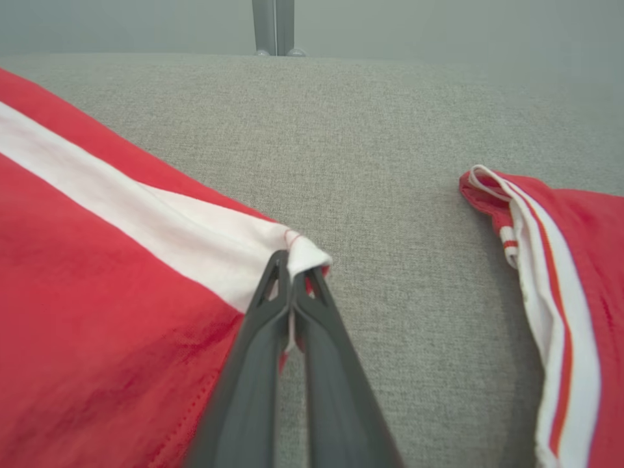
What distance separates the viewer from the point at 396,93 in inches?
10.72

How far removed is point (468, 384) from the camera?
0.137m

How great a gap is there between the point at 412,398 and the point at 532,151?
0.194 m

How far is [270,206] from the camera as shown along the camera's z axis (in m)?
0.182

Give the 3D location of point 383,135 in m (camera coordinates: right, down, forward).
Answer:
(0.050, -0.069, 0.231)

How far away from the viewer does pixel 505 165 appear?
0.220m

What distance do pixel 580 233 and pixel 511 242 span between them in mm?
30

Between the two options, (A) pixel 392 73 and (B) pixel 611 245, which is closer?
(B) pixel 611 245

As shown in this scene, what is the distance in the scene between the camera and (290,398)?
12.4cm

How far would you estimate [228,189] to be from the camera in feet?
0.613

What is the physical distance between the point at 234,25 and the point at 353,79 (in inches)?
16.01

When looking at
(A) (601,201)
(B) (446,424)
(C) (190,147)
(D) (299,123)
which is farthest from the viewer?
(D) (299,123)

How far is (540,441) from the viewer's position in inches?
4.10

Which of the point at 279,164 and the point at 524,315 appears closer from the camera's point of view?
the point at 524,315

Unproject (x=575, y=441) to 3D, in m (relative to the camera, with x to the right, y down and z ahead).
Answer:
(0.082, 0.065, 0.103)

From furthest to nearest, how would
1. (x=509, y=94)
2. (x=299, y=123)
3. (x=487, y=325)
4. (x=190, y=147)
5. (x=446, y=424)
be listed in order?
1. (x=509, y=94)
2. (x=299, y=123)
3. (x=190, y=147)
4. (x=487, y=325)
5. (x=446, y=424)

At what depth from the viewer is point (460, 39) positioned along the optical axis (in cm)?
58.5

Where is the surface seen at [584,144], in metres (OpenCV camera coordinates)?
(0.198, -0.065, 0.246)

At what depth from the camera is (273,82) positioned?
275 millimetres

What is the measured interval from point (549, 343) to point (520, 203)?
62mm

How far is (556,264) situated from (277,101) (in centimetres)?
20.7

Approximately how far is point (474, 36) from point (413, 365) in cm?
64.7

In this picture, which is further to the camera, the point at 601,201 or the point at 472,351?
the point at 601,201
